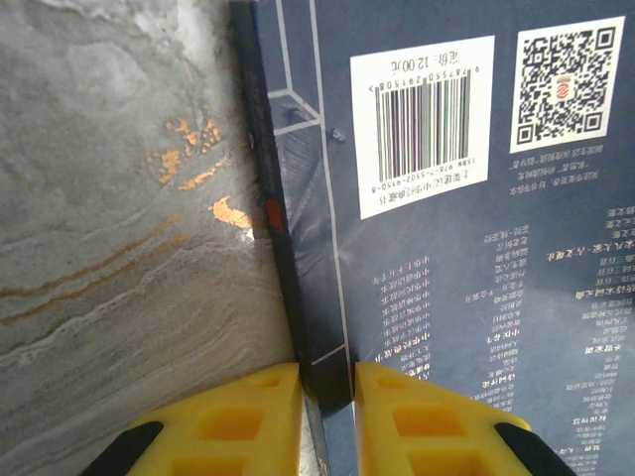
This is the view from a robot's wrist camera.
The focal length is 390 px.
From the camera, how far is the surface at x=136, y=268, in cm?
6.3

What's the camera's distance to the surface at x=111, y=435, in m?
0.069

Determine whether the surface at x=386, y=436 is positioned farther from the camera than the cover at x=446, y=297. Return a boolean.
false

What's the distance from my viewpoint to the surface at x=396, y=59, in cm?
6.8

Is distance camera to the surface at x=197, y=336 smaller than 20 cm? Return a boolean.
true

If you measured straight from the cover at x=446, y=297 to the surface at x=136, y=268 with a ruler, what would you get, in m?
0.068

